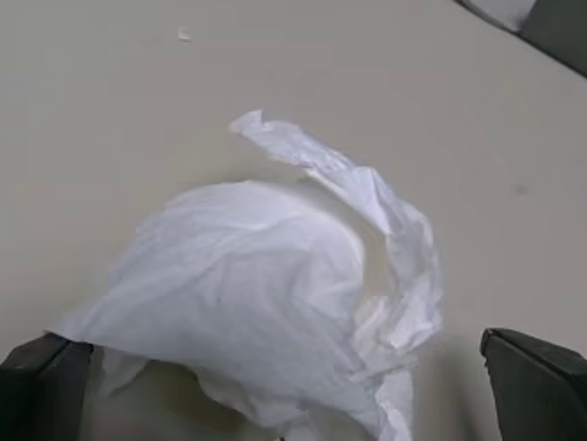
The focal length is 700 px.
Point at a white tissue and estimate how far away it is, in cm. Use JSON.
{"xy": [294, 294], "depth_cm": 9.8}
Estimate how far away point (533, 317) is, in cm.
14.2
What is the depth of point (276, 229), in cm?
10.5
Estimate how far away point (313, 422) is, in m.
0.107
